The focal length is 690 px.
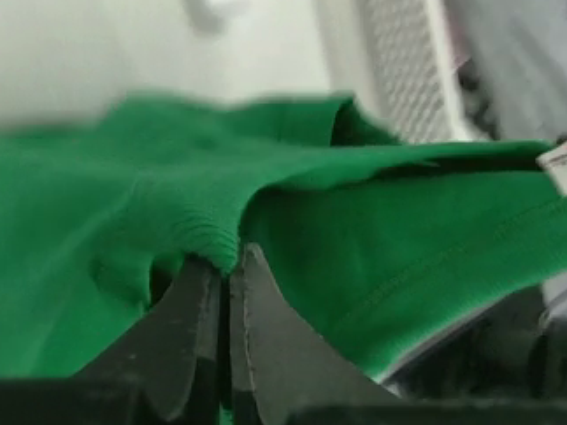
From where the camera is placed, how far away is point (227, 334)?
10.0 cm

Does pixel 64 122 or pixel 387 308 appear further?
pixel 64 122

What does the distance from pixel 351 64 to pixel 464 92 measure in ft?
0.29

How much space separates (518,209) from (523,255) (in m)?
0.02

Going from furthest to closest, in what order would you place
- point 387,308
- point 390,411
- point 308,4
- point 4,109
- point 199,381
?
point 308,4
point 4,109
point 387,308
point 199,381
point 390,411

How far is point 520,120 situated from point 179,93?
24.6 cm

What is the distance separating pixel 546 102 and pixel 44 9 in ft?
1.15

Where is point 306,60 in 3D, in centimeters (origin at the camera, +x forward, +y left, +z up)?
(51.1, -1.7, 11.4)

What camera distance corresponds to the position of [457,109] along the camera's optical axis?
1.579ft

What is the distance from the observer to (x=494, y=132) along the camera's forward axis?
52.2 cm

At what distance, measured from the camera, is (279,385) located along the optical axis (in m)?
0.08

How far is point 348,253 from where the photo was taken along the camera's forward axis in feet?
0.75

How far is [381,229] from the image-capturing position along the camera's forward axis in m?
0.23

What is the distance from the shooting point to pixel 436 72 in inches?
19.01

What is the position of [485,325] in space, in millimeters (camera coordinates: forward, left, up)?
(605, -170, -95)

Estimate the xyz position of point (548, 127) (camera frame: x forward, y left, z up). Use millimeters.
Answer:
(515, -193, 63)

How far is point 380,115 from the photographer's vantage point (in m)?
0.56

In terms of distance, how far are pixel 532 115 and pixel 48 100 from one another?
0.34 m

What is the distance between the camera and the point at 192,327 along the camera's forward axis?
95 millimetres

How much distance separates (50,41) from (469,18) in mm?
282

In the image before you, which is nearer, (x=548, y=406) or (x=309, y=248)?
(x=548, y=406)

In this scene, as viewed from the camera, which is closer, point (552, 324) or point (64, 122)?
point (64, 122)

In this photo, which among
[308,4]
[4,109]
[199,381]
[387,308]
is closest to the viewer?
[199,381]
